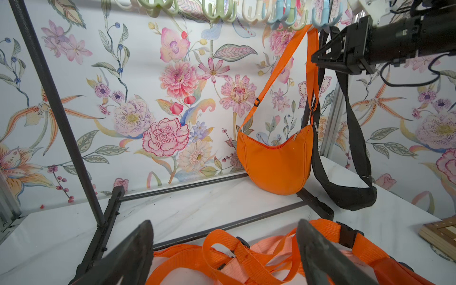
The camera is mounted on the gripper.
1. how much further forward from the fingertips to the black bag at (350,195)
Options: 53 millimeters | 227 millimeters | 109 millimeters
227 millimeters
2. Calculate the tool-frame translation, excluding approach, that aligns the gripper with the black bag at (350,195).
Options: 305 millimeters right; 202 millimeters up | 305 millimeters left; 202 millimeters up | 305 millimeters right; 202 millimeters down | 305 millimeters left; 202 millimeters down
305 millimeters right; 202 millimeters down
